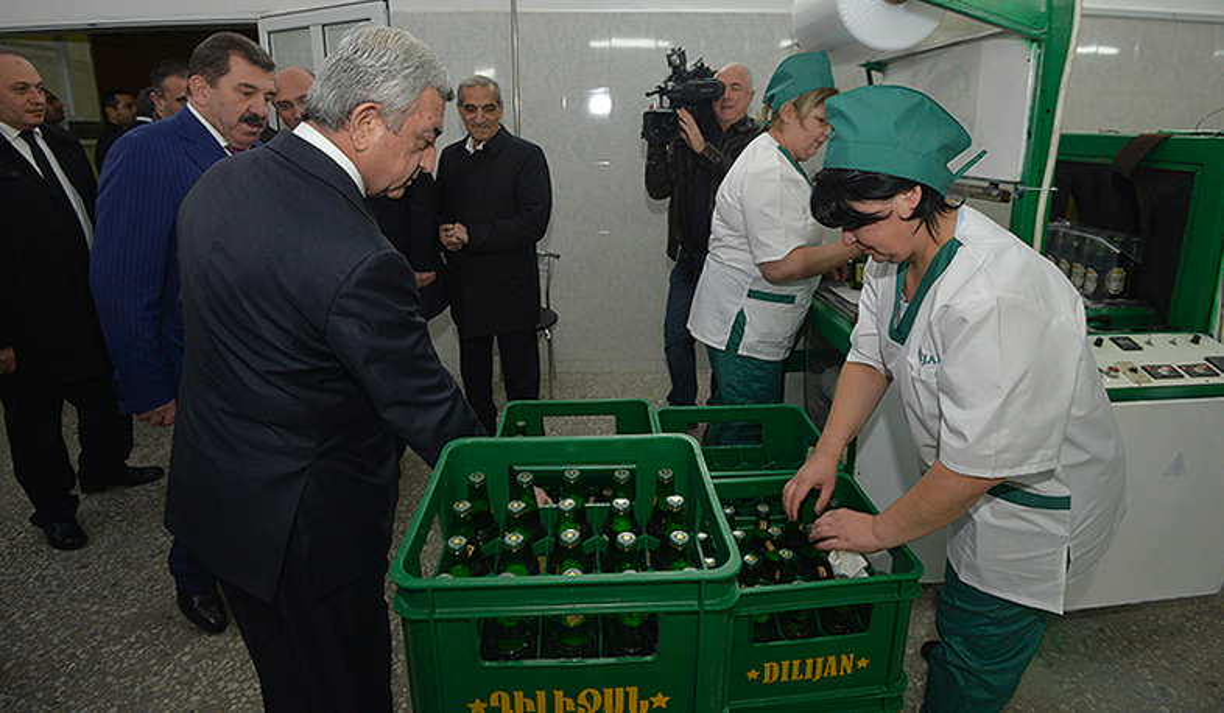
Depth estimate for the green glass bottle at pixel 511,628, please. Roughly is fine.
~4 ft
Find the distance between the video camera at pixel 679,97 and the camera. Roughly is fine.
~10 ft
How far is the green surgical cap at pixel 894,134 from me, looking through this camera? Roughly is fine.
~4 ft
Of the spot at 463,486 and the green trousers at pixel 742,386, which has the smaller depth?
the spot at 463,486
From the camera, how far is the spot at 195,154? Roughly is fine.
~6 ft
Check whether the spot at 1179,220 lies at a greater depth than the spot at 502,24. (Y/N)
N
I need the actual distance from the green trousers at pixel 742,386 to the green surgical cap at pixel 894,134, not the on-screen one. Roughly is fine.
~4 ft
